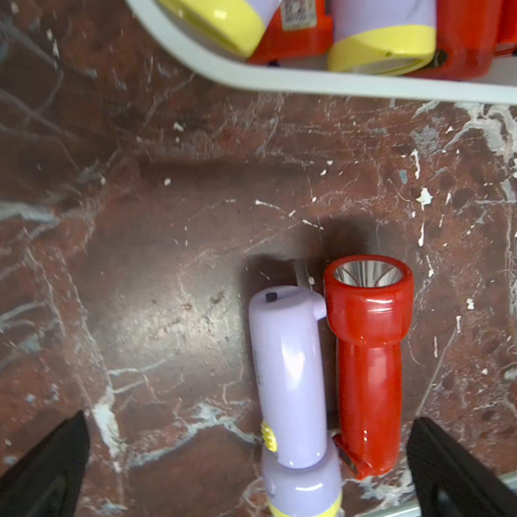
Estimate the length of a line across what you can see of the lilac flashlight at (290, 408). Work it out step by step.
Physical size ≈ 3.5 cm
Edge pixels: (262, 411), (325, 405)
Size in the image = √((325 - 262)² + (411 - 405)²) = 63 px
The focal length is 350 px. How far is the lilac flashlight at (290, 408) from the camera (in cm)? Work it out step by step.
Distance from the camera = focal length × physical size / size in the image = 350 × 3.5 / 63 = 19.4 cm
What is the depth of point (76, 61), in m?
0.157
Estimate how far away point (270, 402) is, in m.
0.180
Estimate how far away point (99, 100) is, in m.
0.162
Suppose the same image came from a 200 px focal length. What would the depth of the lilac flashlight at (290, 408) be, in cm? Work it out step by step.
Distance from the camera = focal length × physical size / size in the image = 200 × 3.5 / 63 = 11.1 cm
